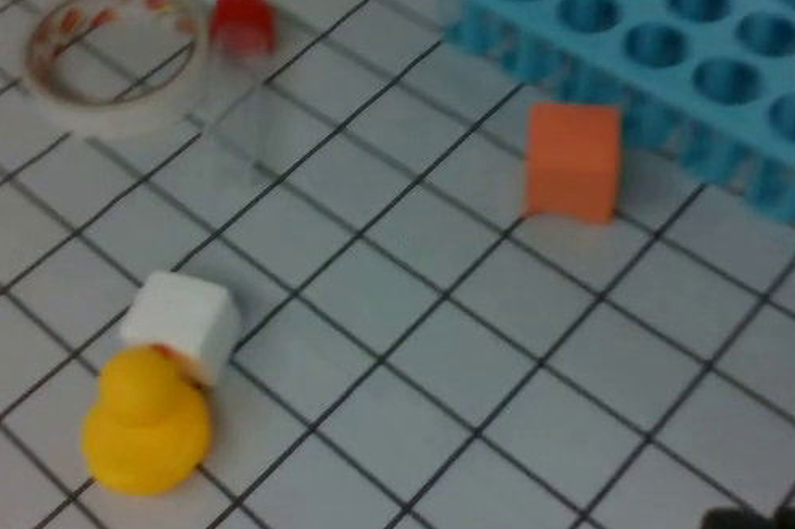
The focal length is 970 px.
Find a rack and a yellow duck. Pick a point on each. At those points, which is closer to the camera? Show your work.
Rack: at (681, 12), depth: about 44.7 cm
Yellow duck: at (148, 425), depth: about 35.6 cm
Compare the depths: 35.6 < 44.7
Closer to the camera: yellow duck
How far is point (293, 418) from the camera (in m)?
0.381
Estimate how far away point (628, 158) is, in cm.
44.2
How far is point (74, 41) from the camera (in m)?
0.528
